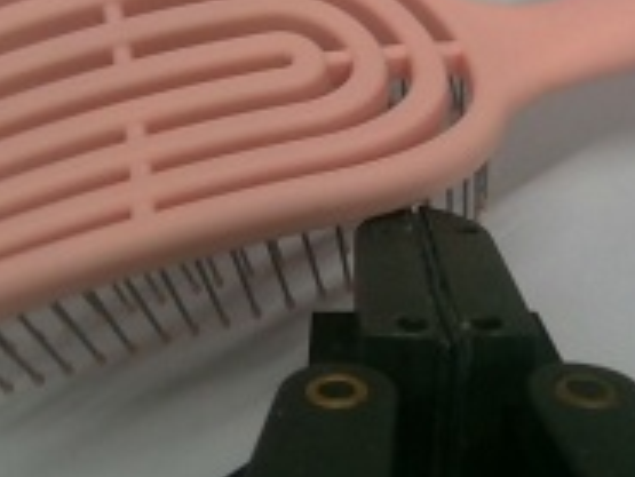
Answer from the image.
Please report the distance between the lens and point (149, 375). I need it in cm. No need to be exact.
13cm

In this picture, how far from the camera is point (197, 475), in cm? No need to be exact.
13cm

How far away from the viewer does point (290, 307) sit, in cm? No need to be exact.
13cm

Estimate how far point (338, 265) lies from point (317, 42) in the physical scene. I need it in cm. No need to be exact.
4cm

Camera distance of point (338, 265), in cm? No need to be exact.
12cm

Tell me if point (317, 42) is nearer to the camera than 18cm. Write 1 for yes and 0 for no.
1

